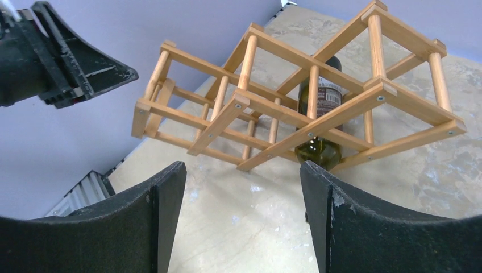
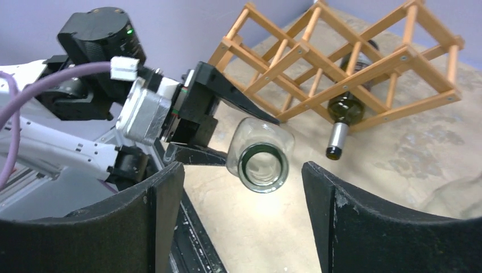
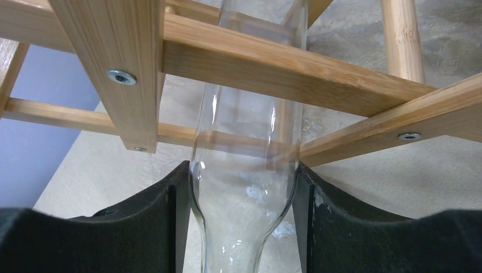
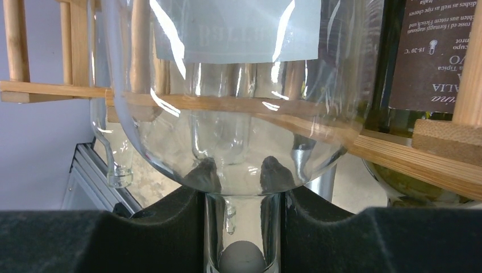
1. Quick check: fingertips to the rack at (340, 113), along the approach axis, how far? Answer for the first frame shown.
~4.3 inches
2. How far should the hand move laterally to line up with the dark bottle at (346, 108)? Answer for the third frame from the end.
Right: 7.8 inches
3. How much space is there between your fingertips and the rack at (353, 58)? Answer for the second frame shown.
~15.7 inches
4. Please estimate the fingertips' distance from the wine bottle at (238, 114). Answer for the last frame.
~3.0 inches
